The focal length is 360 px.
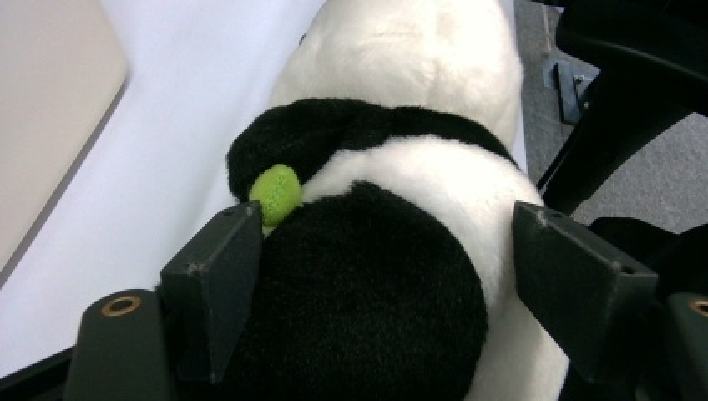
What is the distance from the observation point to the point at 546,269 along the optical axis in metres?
0.085

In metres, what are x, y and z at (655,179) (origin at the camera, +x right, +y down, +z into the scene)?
(0.929, -0.065, 1.108)

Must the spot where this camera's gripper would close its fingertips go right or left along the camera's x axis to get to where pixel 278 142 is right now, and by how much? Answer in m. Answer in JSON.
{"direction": "left", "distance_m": 0.038}

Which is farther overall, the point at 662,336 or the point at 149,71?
the point at 149,71

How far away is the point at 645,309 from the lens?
0.215 ft

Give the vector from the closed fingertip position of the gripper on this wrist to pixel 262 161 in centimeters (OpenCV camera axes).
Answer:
(-4.2, -2.1, 1.5)

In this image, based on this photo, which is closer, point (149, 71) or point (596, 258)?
point (596, 258)

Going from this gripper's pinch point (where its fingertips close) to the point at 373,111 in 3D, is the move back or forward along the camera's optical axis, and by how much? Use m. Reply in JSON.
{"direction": "forward", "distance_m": 0.024}

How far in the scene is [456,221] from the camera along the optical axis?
9.8cm

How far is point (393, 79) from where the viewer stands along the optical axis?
0.154 metres

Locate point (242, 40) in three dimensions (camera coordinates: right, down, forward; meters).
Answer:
(-0.093, -0.134, 0.303)

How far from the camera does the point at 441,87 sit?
15.4 cm

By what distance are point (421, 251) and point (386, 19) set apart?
0.382 ft

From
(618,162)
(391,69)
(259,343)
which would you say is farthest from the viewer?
(618,162)

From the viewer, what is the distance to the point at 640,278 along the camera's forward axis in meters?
0.064

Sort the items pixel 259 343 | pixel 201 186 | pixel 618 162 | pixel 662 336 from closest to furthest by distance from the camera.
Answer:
pixel 662 336
pixel 259 343
pixel 201 186
pixel 618 162

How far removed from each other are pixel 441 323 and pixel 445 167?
46mm

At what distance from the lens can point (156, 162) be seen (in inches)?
9.51

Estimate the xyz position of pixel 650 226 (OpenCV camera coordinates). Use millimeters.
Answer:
(317, 27, 385)

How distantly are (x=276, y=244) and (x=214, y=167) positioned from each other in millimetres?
168

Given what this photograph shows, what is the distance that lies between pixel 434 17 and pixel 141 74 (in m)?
0.229

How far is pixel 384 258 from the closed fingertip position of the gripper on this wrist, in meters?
0.021

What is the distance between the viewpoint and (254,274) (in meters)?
0.090

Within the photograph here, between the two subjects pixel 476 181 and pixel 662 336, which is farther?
pixel 476 181

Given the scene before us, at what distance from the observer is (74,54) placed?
0.689 feet

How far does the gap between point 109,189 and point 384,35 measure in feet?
0.639

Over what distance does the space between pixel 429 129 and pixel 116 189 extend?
207 millimetres
